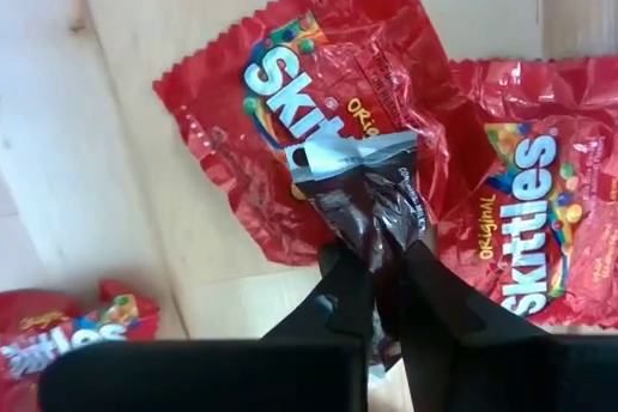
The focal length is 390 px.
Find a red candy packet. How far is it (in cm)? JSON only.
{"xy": [564, 237], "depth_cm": 11.0}
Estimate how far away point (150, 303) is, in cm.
12.8
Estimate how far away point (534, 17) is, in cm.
10.3
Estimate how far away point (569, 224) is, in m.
0.11
